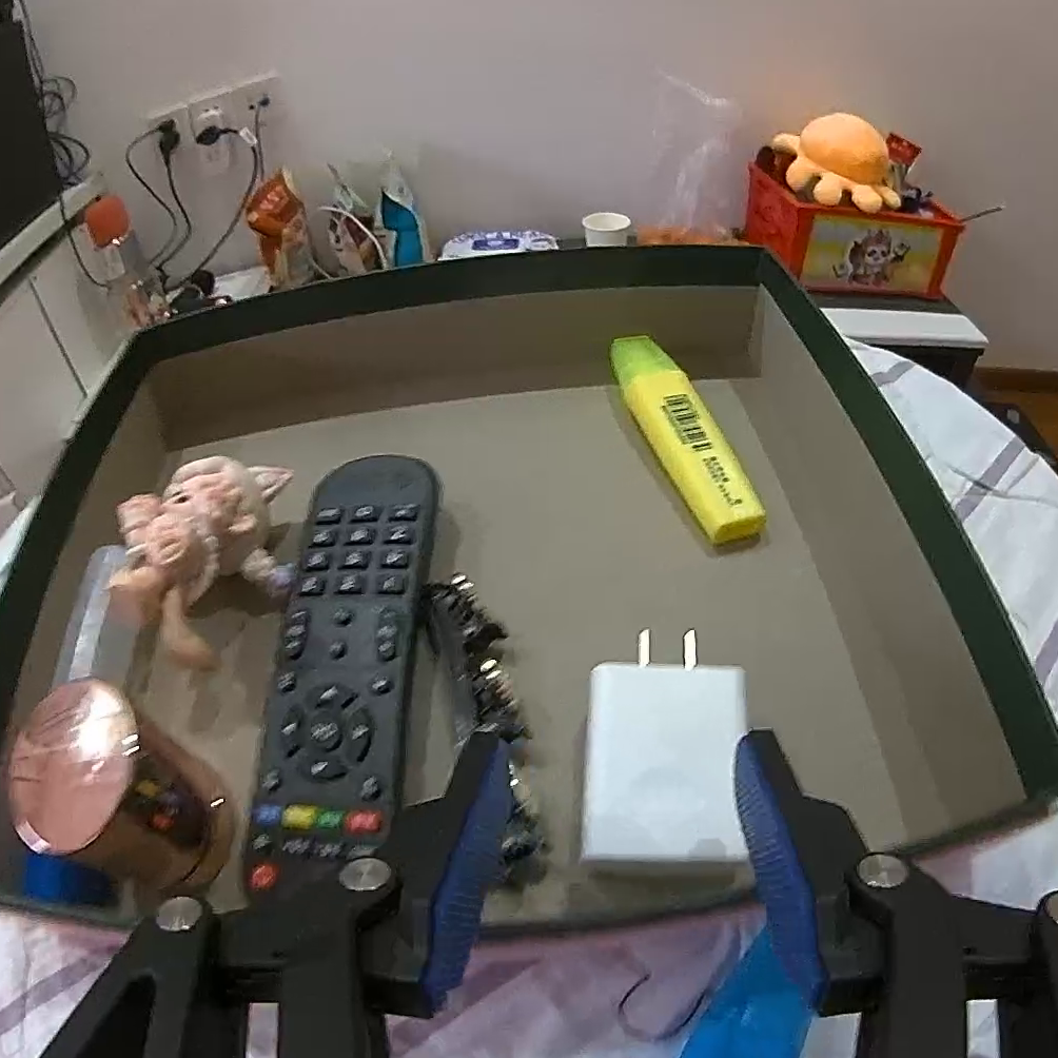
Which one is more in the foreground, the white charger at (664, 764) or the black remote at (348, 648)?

white charger

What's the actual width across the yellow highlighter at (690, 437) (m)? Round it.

0.03

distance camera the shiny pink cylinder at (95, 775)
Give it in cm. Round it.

11

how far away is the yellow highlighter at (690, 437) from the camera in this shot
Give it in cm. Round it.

23

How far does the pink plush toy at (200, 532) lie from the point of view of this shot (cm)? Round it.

16

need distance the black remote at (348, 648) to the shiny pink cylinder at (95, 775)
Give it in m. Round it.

0.08

